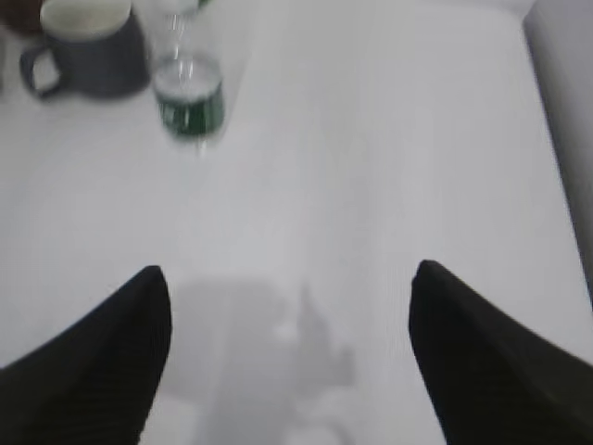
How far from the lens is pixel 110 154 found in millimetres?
402

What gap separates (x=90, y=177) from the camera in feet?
1.274

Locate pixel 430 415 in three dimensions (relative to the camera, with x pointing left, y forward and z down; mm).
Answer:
(-89, 309, 142)

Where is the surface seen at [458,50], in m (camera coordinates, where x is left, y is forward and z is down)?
(-0.174, 0.500, -0.170)

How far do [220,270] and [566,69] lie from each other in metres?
0.423

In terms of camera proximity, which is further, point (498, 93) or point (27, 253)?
point (498, 93)

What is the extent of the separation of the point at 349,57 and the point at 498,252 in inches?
9.87

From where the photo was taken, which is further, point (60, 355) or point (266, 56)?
point (266, 56)

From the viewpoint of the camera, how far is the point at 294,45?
0.489 meters

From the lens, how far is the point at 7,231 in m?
0.357

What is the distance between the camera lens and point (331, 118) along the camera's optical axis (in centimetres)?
44.0

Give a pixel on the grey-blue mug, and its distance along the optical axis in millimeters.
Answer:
[86,47], 374 millimeters

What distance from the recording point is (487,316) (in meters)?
0.090

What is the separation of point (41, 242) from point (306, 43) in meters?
0.322

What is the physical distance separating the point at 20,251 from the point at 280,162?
0.217 metres

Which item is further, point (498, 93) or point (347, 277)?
point (498, 93)

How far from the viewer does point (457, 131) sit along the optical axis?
44.1cm

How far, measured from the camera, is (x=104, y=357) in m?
0.082
